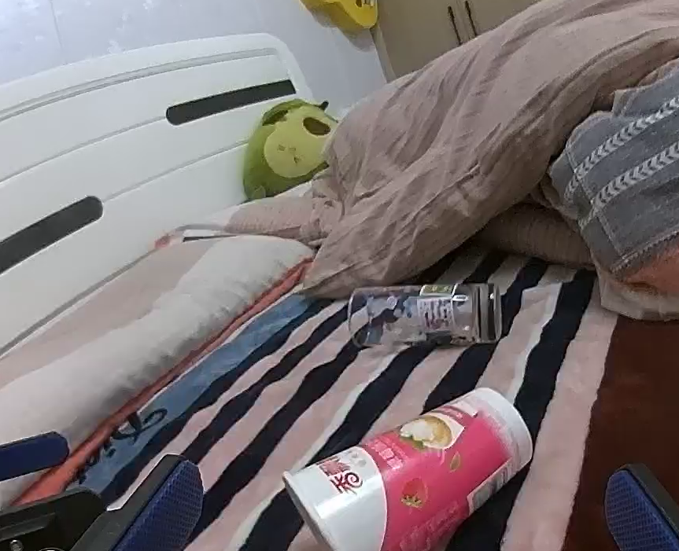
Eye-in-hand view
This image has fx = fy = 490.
> Can you tell how much farther the camera is from point (526,0) than from point (260,390)?
1. 570 mm 2. 271 mm 3. 1201 mm 4. 128 mm
3. 1201 mm
> Say the depth of the cup near (412,484).
1. 108 mm 2. 213 mm
2. 213 mm
> Pick the nearer of point (188,233) and point (566,114).
1. point (188,233) 2. point (566,114)
2. point (566,114)
> As seen in the photo, which lies farther from the camera: point (63,233) or point (412,65)?
1. point (63,233) 2. point (412,65)
2. point (412,65)
> What's the camera depth reading for point (318,485)?
1. 212 mm 2. 101 mm
1. 212 mm
